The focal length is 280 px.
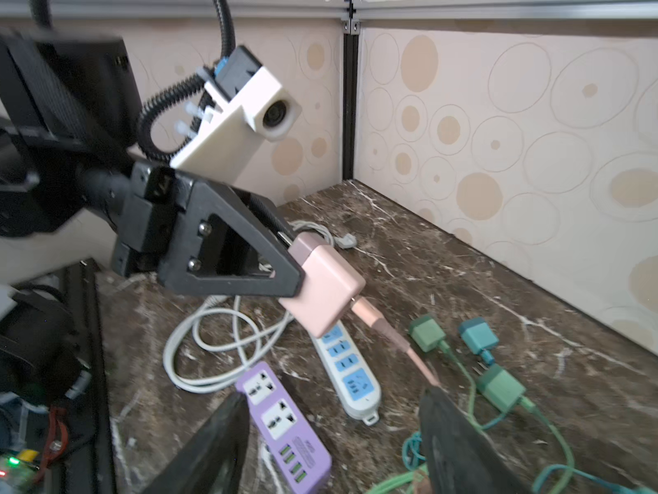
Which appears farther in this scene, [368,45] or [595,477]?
[368,45]

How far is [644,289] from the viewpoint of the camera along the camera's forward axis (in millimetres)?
448

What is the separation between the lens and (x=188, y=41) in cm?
55.6

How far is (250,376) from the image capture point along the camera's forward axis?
0.391 metres

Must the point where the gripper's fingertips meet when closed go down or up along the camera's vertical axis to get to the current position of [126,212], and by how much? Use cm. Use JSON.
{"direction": "up", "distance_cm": 6.8}

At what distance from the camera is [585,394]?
1.284 feet

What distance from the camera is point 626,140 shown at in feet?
1.334

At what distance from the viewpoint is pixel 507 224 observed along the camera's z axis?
59.5 centimetres

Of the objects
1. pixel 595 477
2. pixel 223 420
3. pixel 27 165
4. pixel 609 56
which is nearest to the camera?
pixel 223 420

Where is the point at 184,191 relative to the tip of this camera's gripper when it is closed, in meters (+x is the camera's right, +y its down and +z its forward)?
(-0.085, -0.080, 0.068)

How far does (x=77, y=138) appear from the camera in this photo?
6.57 inches

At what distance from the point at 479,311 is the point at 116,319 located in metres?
0.659

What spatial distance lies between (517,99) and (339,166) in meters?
0.544

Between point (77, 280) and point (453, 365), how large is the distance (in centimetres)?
72.9

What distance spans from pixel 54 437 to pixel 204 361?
181 mm

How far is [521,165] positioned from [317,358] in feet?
1.693

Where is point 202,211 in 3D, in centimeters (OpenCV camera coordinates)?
(-7.2, -1.9, 16.1)

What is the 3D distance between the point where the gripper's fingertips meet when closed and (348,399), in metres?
0.305

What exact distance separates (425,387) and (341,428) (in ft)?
0.442

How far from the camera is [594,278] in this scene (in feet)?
1.637

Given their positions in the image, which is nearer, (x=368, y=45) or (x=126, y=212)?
(x=126, y=212)

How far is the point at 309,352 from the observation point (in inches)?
17.72

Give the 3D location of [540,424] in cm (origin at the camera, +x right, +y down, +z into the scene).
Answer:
(28.2, 22.1, 36.4)

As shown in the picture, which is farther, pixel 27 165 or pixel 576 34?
pixel 576 34

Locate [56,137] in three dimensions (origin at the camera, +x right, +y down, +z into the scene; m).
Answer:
(-0.172, -0.065, 0.179)

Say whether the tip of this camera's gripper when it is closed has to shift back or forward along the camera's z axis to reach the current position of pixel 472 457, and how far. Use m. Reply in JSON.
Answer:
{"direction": "back", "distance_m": 0.032}

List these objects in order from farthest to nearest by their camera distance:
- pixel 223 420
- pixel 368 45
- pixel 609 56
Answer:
pixel 368 45 → pixel 609 56 → pixel 223 420
